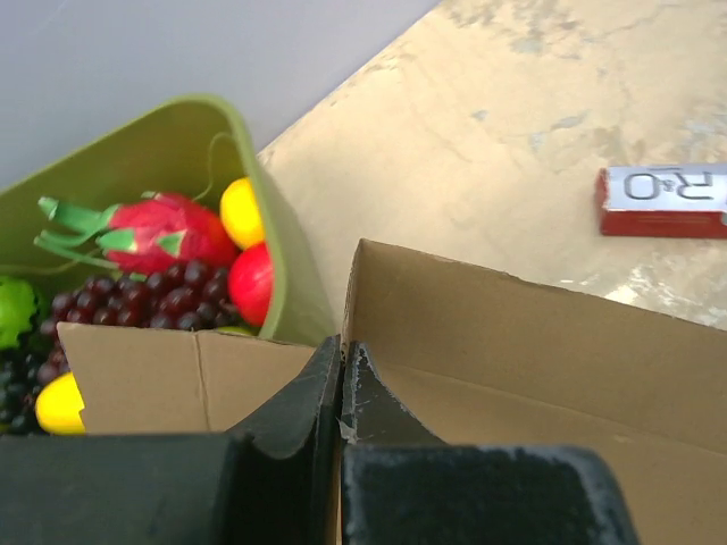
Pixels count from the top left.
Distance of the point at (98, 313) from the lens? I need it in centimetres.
38.7 centimetres
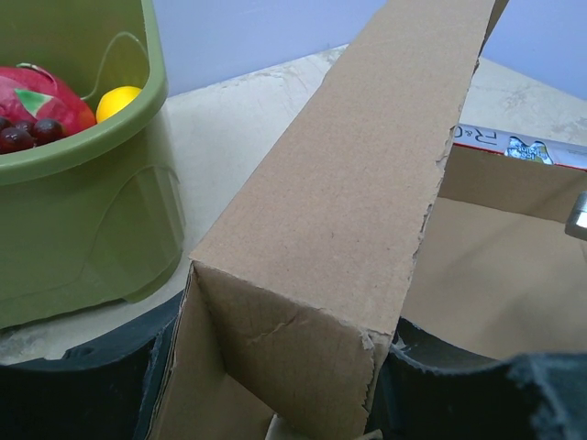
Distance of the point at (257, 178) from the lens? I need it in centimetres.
11.6 centimetres
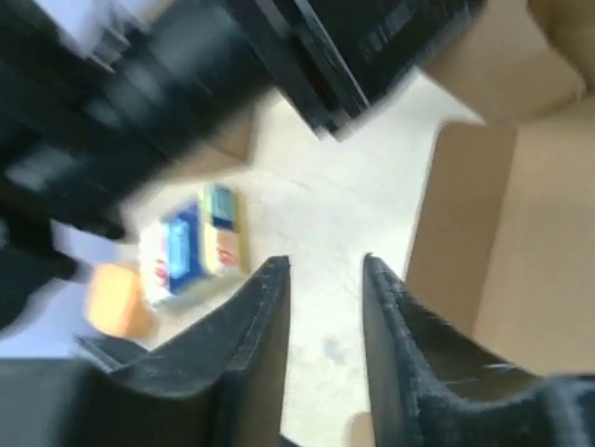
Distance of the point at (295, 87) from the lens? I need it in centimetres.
22.6 centimetres
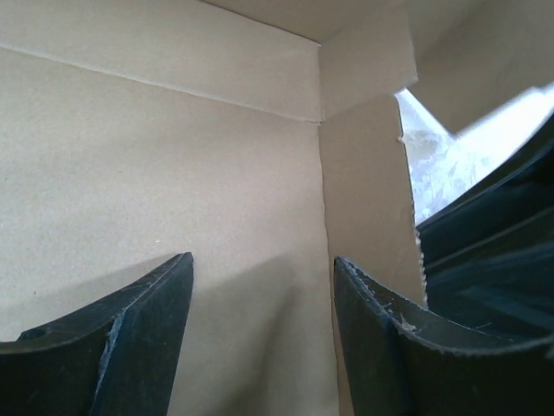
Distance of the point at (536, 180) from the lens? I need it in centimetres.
13.5 centimetres
